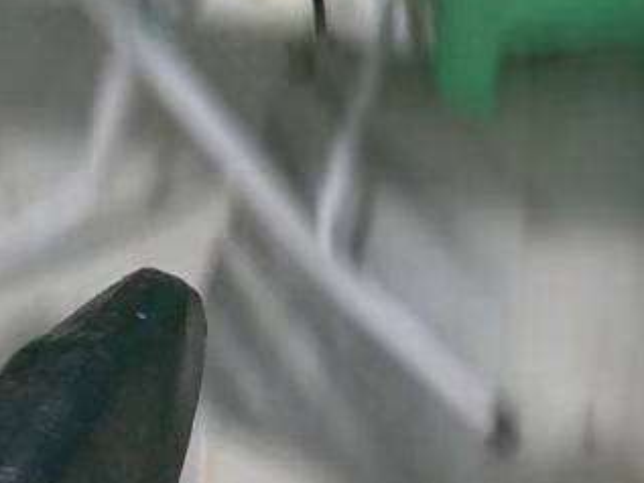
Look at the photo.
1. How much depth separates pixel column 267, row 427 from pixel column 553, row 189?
approximately 5 inches
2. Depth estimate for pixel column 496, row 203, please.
approximately 35 inches
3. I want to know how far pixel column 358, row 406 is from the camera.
approximately 31 inches
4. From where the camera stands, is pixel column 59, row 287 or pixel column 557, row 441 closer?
pixel column 557, row 441
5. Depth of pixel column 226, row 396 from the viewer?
approximately 31 inches
